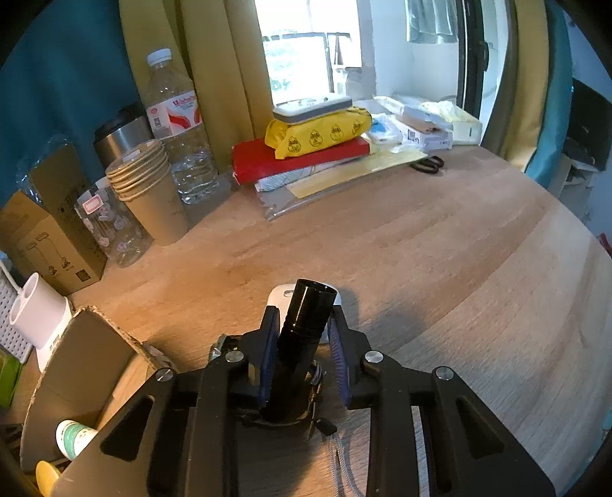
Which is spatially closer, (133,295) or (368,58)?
(133,295)

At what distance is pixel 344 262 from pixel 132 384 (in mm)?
210

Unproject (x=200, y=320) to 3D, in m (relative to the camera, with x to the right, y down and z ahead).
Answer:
(-0.085, 0.059, 0.178)

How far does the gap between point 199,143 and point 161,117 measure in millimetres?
66

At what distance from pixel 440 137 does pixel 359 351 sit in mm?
365

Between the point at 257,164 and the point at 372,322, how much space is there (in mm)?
223

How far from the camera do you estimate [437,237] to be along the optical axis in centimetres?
19.9

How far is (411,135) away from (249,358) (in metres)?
0.37

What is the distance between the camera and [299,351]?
4.21 inches

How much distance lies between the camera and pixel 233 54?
8.99 inches

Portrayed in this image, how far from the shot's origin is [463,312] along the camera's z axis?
0.15 metres

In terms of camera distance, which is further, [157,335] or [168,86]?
[168,86]

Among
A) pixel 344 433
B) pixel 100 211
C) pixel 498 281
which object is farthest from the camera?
pixel 100 211

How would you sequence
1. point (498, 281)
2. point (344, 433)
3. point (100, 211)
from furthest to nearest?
point (100, 211) > point (498, 281) > point (344, 433)

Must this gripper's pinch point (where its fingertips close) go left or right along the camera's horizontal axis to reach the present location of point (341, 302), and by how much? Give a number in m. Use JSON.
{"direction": "right", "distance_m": 0.029}

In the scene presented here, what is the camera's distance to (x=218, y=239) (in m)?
0.25

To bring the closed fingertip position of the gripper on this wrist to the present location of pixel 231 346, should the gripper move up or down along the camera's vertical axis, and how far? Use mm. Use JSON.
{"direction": "down", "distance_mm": 19}

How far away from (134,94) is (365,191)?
342 millimetres

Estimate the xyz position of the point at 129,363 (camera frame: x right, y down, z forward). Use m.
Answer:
(-0.148, 0.097, 0.145)

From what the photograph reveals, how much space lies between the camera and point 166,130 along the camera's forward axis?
0.22 metres

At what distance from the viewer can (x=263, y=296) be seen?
187 millimetres

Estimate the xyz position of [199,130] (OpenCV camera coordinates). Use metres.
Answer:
(-0.132, -0.153, 0.256)

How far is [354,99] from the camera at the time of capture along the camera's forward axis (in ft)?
5.67

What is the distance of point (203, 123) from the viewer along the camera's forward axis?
27.6cm

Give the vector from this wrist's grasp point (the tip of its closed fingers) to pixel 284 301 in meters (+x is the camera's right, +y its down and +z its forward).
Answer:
(-0.013, -0.002, 0.028)

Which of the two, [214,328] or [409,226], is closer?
[214,328]

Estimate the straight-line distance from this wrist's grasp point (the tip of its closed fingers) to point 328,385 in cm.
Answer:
5.2
